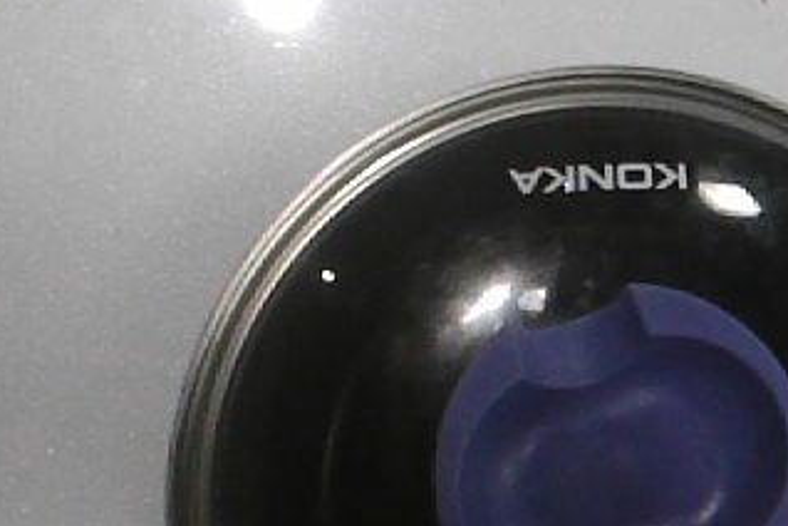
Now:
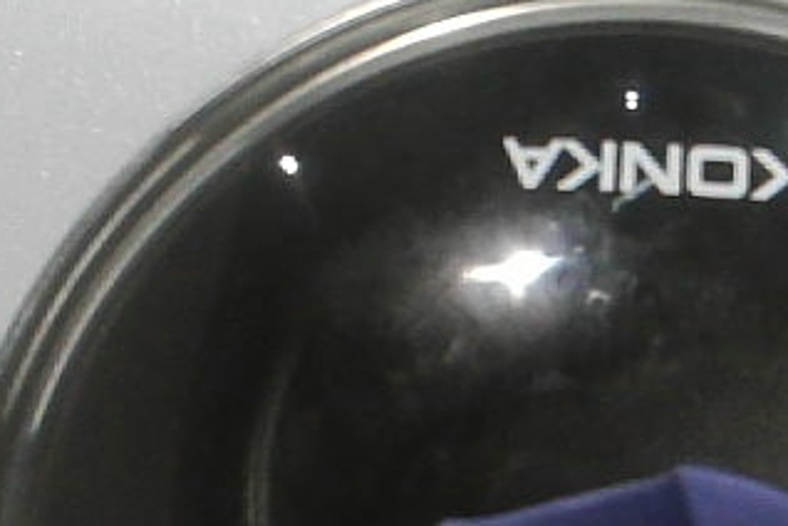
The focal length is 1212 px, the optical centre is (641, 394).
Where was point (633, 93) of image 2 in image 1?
[580, 139]
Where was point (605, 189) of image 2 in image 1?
[570, 191]
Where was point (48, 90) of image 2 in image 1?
[167, 235]
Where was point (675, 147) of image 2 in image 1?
[608, 165]
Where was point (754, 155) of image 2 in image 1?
[655, 166]
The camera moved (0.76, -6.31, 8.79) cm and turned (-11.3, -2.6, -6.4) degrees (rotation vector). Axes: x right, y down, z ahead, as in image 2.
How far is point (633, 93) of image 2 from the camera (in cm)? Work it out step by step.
In image 1: (580, 139)
Lens distortion: small
Without the rotation = (580, 139) rotated by (11.3, 2.6, 6.4) degrees = (678, -127)
Shift in y = -127 - 93 = -220 px
Pixels from centre = -127 - 394 = -521 px
Depth = (focal length * move down - pixels from centre * move ahead) / shift = (1212 * (-6.31) - (-521) * 8.79) / (-220) = (-7647.72 - (-4579.59)) / (-220) = -3068.13 / (-220) = 13.9 cm
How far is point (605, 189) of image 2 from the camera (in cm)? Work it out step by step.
In image 1: (570, 191)
Lens distortion: small
Without the rotation = (570, 191) rotated by (11.3, 2.6, 6.4) degrees = (661, -70)
Shift in y = -70 - 189 = -259 px
Pixels from centre = -70 - 394 = -464 px
Depth = (focal length * move down - pixels from centre * move ahead) / shift = (1212 * (-6.31) - (-464) * 8.79) / (-259) = (-7647.72 - (-4078.56)) / (-259) = -3569.16 / (-259) = 13.8 cm
